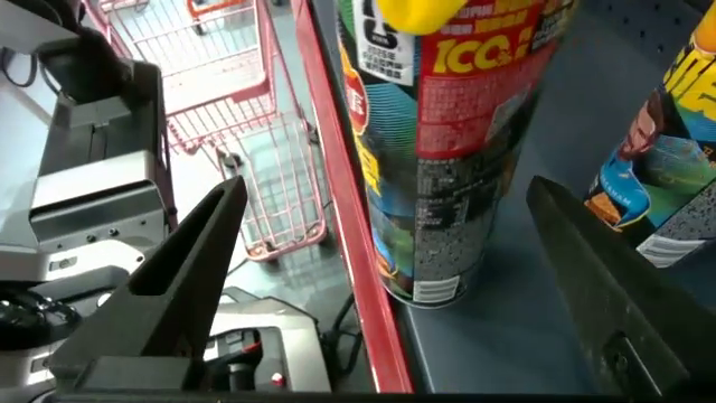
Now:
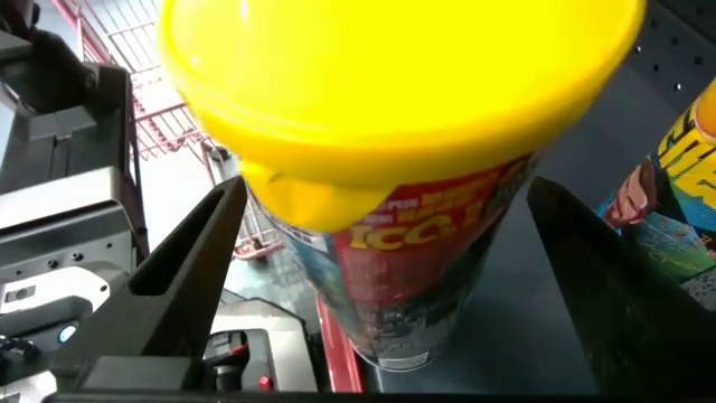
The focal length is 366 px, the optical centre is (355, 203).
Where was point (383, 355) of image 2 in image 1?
[419, 273]
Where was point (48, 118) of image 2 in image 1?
[88, 107]
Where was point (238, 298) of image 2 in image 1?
[252, 297]
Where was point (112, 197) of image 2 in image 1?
[147, 177]
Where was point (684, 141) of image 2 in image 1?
[685, 62]
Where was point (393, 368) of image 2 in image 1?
[424, 304]
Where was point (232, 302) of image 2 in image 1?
[245, 301]
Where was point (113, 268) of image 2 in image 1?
[147, 242]
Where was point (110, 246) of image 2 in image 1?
[144, 223]
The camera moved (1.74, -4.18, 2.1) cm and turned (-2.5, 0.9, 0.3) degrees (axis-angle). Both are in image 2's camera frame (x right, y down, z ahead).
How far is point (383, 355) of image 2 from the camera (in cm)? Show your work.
In image 1: (419, 273)
Lens distortion: small
With the camera's turn undone = (419, 273) rotated by (2.5, -0.9, -0.3) degrees = (413, 256)
Disparity in y = 256 - 355 = -99 px
Pixels from centre = 256 - 203 = 53 px
Depth = (focal length * move down - pixels from centre * move ahead) / disparity = (366 * (-4.18) - 53 * 2.1) / (-99) = (-1529.88 - 111.3) / (-99) = -1641.18 / (-99) = 16.6 cm
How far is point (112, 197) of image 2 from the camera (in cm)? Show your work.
In image 1: (147, 177)
Lens distortion: small
With the camera's turn undone = (147, 177) rotated by (2.5, -0.9, -0.3) degrees = (138, 162)
Disparity in y = 162 - 197 = -35 px
Pixels from centre = 162 - 203 = -41 px
Depth = (focal length * move down - pixels from centre * move ahead) / disparity = (366 * (-4.18) - (-41) * 2.1) / (-35) = (-1529.88 - (-86.1)) / (-35) = -1443.78 / (-35) = 41.3 cm
